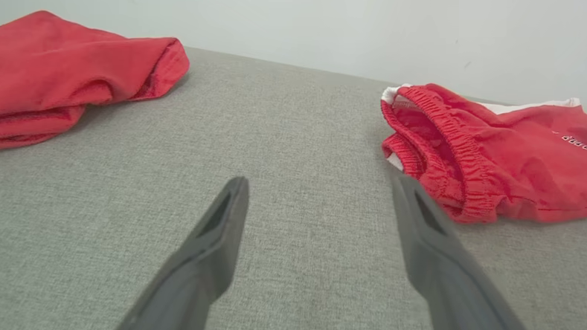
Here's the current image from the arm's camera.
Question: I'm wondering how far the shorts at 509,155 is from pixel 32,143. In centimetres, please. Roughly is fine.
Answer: 36

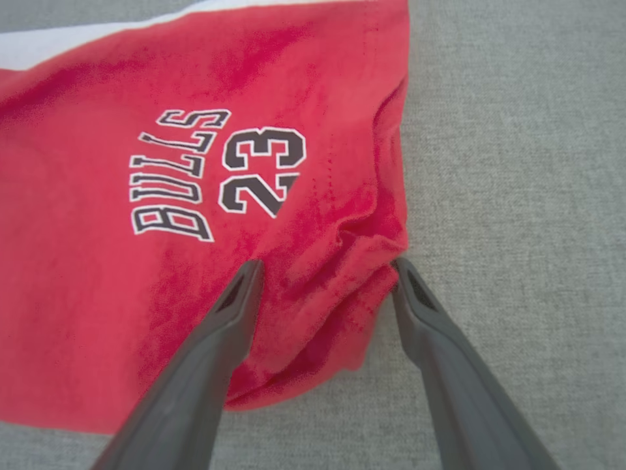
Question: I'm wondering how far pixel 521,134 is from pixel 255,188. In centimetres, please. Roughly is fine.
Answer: 11

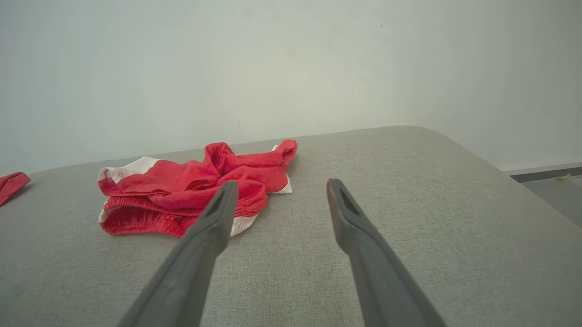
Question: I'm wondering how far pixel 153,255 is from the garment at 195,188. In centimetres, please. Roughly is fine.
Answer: 9

